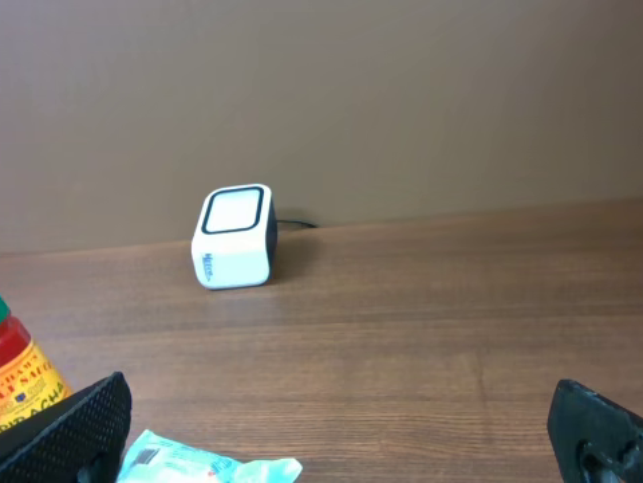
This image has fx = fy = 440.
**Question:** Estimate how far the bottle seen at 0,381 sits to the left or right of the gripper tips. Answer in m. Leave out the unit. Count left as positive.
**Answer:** +0.185

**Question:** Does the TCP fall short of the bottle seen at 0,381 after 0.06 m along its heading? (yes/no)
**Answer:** Yes

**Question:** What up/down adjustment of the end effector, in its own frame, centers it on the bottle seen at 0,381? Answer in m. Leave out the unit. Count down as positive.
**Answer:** +0.096

